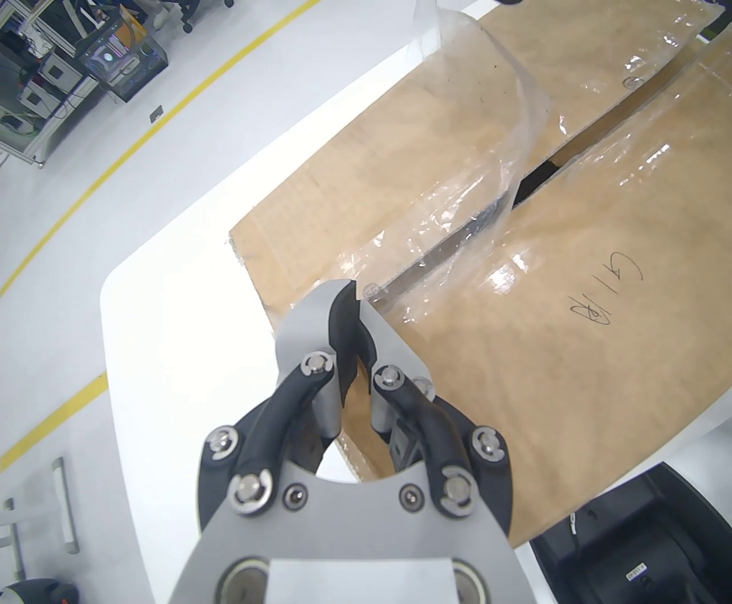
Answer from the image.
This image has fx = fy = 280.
camera-to-spot at pixel (185, 380) distance - 39 cm
the box near (572, 401) distance from the spot at pixel (185, 380) - 44 cm
the spot at pixel (295, 402) observed depth - 8 cm
estimated depth of the spot at pixel (484, 323) - 12 cm
farther one between the spot at pixel (648, 257) and the spot at pixel (62, 224) - the spot at pixel (62, 224)
the box near (572, 401)/the spot at pixel (299, 484) closer to camera - the spot at pixel (299, 484)
depth of the spot at pixel (398, 259) - 14 cm
